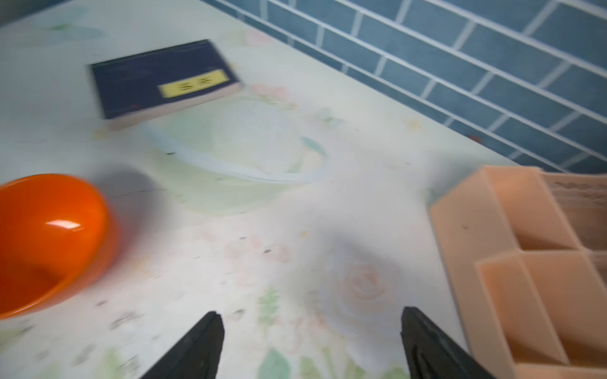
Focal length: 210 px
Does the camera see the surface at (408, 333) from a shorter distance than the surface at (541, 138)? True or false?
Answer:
true
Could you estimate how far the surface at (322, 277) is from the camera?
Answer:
9.4 inches
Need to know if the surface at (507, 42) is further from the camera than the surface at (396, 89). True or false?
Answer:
false
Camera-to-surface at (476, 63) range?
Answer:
12.7 inches
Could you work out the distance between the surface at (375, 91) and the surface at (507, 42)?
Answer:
7.2 inches
